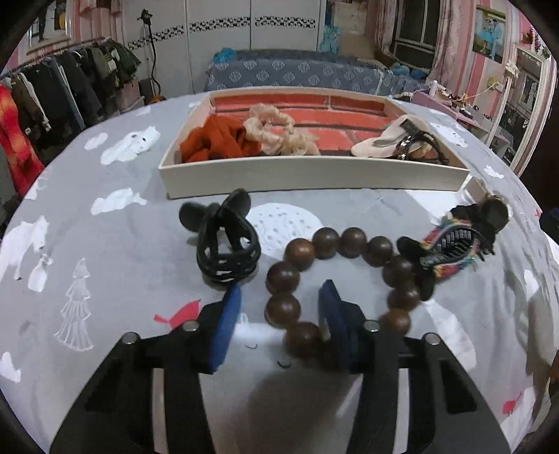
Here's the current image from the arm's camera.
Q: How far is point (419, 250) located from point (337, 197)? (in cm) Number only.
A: 8.5
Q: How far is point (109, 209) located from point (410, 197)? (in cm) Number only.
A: 30.2
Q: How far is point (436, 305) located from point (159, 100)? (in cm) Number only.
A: 323.8
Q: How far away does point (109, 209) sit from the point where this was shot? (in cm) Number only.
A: 16.6
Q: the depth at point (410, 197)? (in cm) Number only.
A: 18.5
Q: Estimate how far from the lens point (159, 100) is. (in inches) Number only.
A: 86.1
